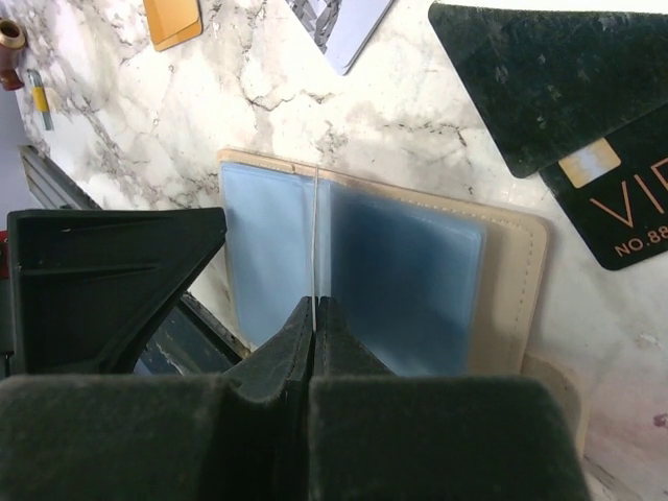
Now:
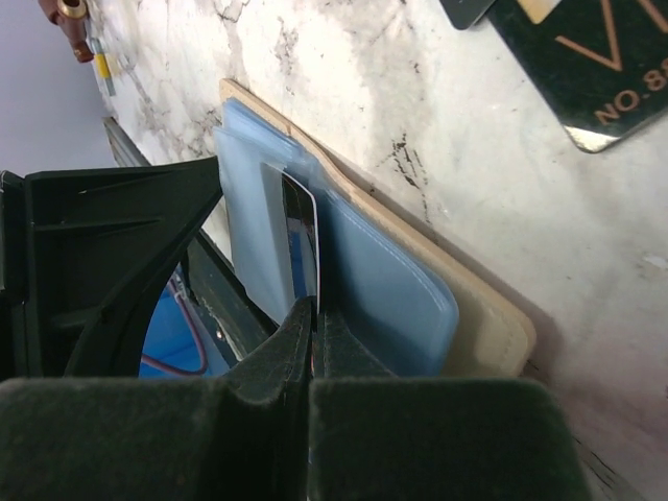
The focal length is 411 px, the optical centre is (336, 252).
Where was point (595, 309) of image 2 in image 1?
[605, 366]
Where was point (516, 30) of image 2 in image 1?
[561, 188]
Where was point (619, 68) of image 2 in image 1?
[631, 226]
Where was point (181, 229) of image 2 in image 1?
moved
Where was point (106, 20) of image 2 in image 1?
[60, 59]
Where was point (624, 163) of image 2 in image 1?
[630, 278]
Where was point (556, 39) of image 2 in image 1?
[590, 199]
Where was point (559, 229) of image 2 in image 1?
[581, 313]
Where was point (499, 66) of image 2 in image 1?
[543, 204]
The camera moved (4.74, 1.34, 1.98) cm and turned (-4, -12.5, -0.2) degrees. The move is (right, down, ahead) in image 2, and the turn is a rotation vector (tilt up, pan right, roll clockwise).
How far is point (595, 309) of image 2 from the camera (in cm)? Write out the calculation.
Match in image 1: (605, 366)
Lens distortion: small
With the camera's turn undone = (605, 366) rotated by (4, 12.5, 0.2) degrees = (749, 356)
Parallax in x = 749 − 595 = 154 px
Pixels from centre = 749 − 336 = 413 px
Depth = (focal length × move right − pixels from centre × move ahead) ÷ parallax = (411 × 4.74 − 413 × 1.98) ÷ 154 = (1948.14 − 817.74) ÷ 154 = 1130.4 ÷ 154 = 7.3 cm
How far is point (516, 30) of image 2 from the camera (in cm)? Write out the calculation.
Match in image 1: (561, 188)
Lens distortion: small
With the camera's turn undone = (561, 188) rotated by (4, 12.5, 0.2) degrees = (701, 146)
Parallax in x = 701 − 516 = 185 px
Pixels from centre = 701 − 336 = 365 px
Depth = (focal length × move right − pixels from centre × move ahead) ÷ parallax = (411 × 4.74 − 365 × 1.98) ÷ 185 = (1948.14 − 722.7) ÷ 185 = 1225.44 ÷ 185 = 6.6 cm
